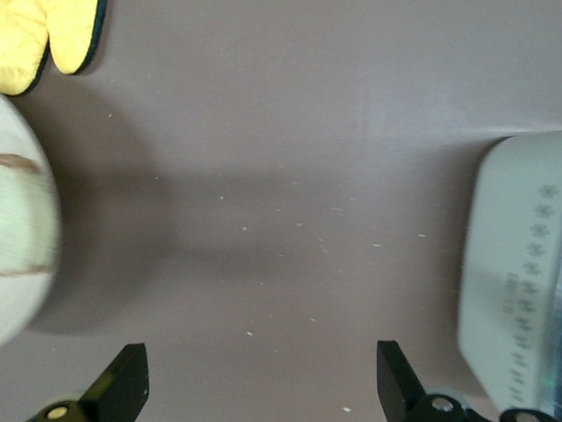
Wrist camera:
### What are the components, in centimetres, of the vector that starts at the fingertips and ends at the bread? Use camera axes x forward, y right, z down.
[26.9, -30.2, -6.7]

